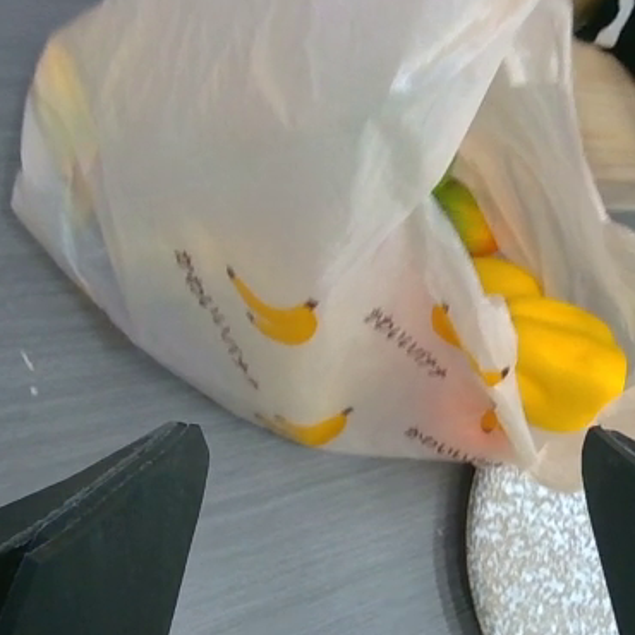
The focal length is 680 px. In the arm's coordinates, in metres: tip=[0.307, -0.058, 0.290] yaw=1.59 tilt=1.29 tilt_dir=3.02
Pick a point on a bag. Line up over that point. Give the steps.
Bag: pixel (246, 124)
Where the gripper would land: (170, 546)
Gap right in the picture ≈ -0.028 m (as if seen from straight overhead; perspective puts the point's pixel right of the landing spot)
Gap up in the picture ≈ 0.116 m
Picture right, in the arm's axes = (cos(yaw), sin(yaw)) = (cos(1.59), sin(1.59)) = (-0.019, 1.000)
Picture up, in the arm's axes = (-sin(yaw), cos(yaw)) = (-1.000, -0.019)
Move = gap right × picture right + gap up × picture up = -0.028 × (-0.019, 1.000) + 0.116 × (-1.000, -0.019) = (-0.115, -0.030) m
Goal = tip + move = (0.307, -0.058) + (-0.115, -0.030) = (0.192, -0.088) m
Distance to move = √((-0.115)² + (-0.030)²) = 0.119 m
Already lined up (within 0.02 m)? 0.119 ≥ 0.02, so no
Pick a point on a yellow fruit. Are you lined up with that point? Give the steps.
Yellow fruit: pixel (570, 364)
Where the gripper would land: (170, 546)
Gap right in the picture ≈ 0.194 m
Gap up in the picture ≈ 0.101 m
Picture right, in the arm's axes = (cos(yaw), sin(yaw)) = (cos(1.59), sin(1.59)) = (-0.019, 1.000)
Picture up, in the arm's axes = (-sin(yaw), cos(yaw)) = (-1.000, -0.019)
Move = gap right × picture right + gap up × picture up = 0.194 × (-0.019, 1.000) + 0.101 × (-1.000, -0.019) = (-0.105, 0.192) m
Goal = tip + move = (0.307, -0.058) + (-0.105, 0.192) = (0.202, 0.134) m
Distance to move = √((-0.105)² + 0.192²) = 0.219 m
Lined up (within 0.02 m)? 0.219 ≥ 0.02, so no
